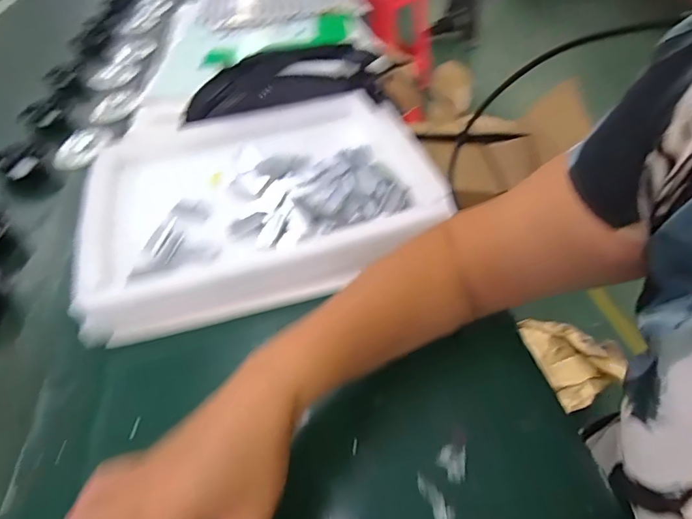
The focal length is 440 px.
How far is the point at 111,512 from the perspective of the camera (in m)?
0.217

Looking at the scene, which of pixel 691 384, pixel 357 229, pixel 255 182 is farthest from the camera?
pixel 255 182

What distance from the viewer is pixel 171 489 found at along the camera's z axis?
21.6cm

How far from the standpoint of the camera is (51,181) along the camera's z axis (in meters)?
0.598

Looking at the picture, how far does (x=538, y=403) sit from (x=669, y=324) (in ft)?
0.494

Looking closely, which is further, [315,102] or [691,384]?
[315,102]

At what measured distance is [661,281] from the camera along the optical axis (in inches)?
8.43

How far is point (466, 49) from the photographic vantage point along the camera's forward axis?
257.0 cm

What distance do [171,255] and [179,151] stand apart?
0.643 ft

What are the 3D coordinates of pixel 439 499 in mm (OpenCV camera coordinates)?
(60, 155, 289)

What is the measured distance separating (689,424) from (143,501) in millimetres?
247

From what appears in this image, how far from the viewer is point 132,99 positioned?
2.469 ft

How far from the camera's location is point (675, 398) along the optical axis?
0.630 feet

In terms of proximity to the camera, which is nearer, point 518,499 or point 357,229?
point 518,499

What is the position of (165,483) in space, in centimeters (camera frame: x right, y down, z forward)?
(-9.1, 11.2, 21.8)

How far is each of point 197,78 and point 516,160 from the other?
829mm

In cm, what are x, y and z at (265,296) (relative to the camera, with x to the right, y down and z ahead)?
(-7.7, 3.6, 42.1)

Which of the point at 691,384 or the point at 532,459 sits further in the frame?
the point at 532,459

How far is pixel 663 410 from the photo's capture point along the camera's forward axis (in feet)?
0.651

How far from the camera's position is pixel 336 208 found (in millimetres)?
466

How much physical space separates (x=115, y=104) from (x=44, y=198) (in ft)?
0.849

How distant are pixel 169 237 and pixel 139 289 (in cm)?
8.5

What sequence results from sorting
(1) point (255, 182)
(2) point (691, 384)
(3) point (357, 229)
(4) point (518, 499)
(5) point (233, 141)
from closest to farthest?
1. (2) point (691, 384)
2. (4) point (518, 499)
3. (3) point (357, 229)
4. (1) point (255, 182)
5. (5) point (233, 141)
